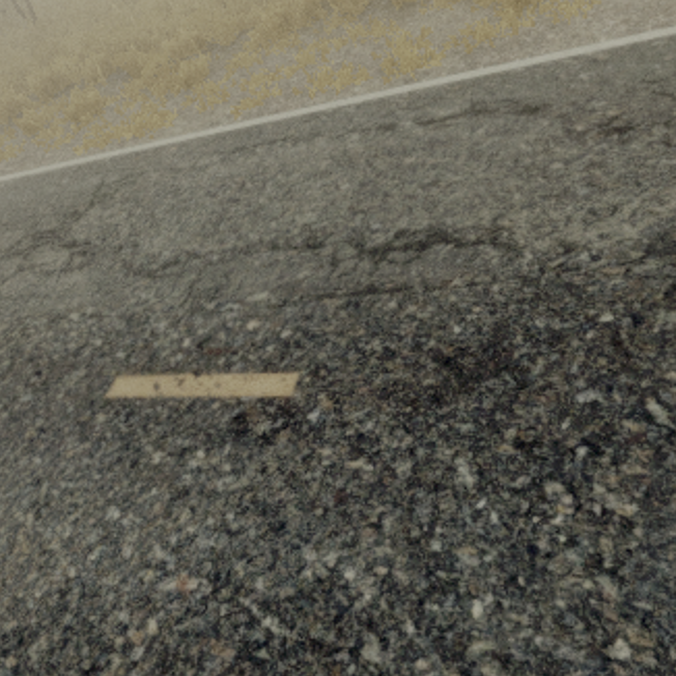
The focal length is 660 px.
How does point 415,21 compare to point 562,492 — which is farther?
point 415,21

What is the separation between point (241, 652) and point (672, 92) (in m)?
4.55

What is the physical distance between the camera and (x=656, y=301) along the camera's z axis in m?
3.57

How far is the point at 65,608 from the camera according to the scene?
3.79 m

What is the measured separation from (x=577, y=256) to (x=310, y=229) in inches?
82.3

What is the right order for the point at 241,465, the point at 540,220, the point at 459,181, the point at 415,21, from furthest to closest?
the point at 415,21 → the point at 459,181 → the point at 540,220 → the point at 241,465

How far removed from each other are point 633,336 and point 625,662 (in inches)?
59.5

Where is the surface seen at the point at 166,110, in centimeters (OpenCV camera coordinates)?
(-228, -305, 843)

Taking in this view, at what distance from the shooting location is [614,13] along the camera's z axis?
6.09 metres

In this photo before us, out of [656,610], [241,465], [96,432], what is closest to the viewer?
[656,610]

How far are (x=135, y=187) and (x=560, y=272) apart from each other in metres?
4.81

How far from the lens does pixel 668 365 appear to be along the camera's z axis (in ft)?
10.9

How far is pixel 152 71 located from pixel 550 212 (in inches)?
270

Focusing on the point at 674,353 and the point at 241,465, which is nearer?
the point at 674,353

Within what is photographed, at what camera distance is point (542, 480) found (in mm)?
3215

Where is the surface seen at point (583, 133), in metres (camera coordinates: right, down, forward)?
(1.81, -1.52, 4.74)

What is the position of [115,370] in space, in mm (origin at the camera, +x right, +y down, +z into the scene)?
(-1641, 202, 4929)

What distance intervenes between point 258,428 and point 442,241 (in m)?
1.74

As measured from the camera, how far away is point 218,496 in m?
3.86

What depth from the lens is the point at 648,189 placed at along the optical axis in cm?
411

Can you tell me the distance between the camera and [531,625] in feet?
9.44

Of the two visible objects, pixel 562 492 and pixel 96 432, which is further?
pixel 96 432

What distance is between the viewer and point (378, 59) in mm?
7352
